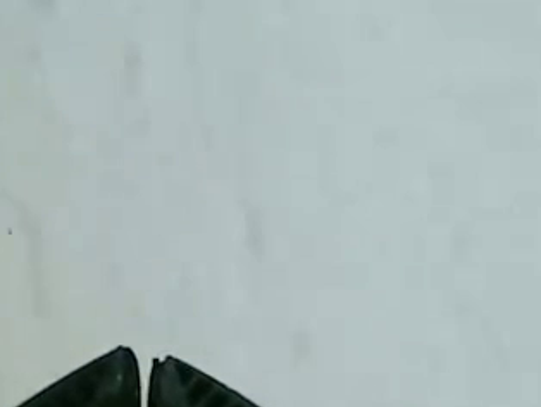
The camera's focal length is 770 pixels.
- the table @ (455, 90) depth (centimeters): 26.0
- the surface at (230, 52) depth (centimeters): 24.6
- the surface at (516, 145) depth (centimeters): 26.3
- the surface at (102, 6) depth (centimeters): 23.9
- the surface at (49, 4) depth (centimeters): 23.5
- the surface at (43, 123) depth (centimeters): 23.2
